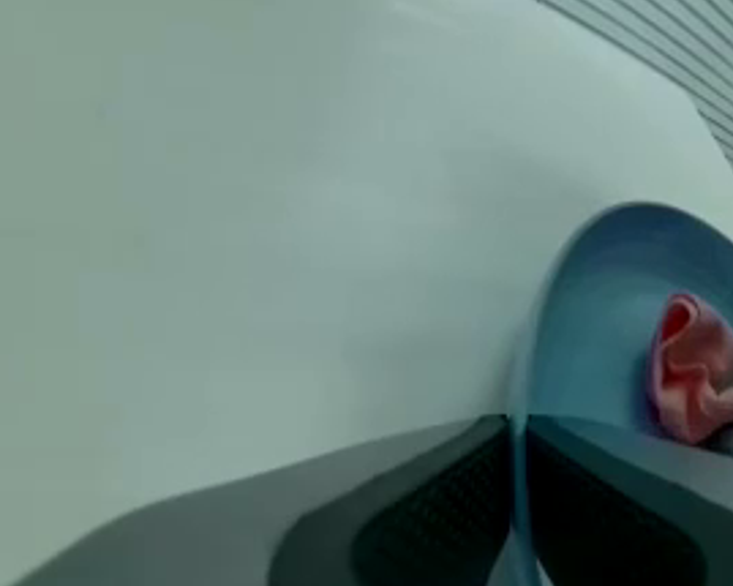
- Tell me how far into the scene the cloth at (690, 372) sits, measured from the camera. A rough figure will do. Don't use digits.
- one hundred thirty millimetres
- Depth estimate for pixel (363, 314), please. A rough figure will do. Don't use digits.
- one hundred thirty-eight millimetres
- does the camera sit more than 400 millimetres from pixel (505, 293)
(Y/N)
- N
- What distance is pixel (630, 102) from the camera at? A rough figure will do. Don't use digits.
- two hundred eighty-nine millimetres
